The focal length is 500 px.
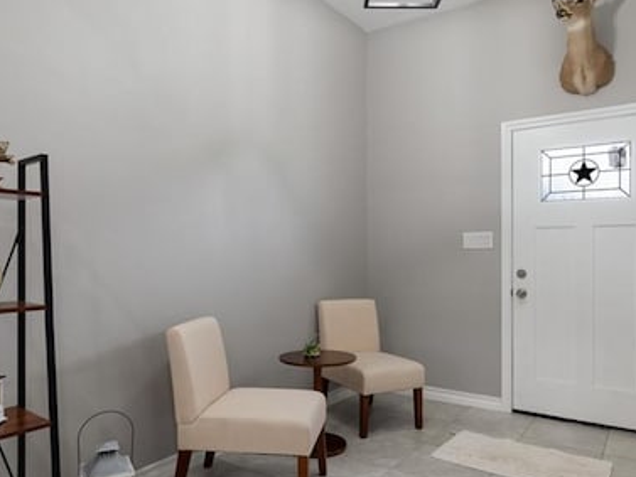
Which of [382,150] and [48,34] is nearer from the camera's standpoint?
[48,34]

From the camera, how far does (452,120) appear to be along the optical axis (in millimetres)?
3944

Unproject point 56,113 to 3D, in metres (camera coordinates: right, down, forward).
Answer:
(-1.14, -0.54, 2.20)

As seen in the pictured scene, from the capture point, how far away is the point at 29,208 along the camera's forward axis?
2097 millimetres

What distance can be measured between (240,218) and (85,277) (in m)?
1.07

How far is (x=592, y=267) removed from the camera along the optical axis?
11.1 ft

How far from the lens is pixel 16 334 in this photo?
2034 millimetres

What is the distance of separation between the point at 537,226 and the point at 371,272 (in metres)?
1.38

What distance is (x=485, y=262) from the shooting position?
3779 millimetres

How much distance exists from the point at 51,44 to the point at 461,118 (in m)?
2.85

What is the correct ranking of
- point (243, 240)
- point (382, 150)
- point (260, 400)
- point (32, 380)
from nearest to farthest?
1. point (32, 380)
2. point (260, 400)
3. point (243, 240)
4. point (382, 150)

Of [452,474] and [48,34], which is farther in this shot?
[452,474]

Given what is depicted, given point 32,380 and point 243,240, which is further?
point 243,240

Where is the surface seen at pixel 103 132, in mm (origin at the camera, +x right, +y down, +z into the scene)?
(-1009, -499, 2375)

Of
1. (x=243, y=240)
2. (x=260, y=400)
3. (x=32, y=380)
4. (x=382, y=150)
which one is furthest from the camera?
(x=382, y=150)

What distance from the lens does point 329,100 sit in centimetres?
395

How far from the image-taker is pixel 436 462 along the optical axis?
9.20ft

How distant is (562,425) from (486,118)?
2.26m

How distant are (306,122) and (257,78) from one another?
1.86 feet

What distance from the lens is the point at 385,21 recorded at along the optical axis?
13.7 ft

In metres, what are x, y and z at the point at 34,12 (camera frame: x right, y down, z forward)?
(-1.19, -0.95, 2.14)

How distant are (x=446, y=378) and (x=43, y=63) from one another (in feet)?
11.1

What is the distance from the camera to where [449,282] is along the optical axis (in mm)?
3938
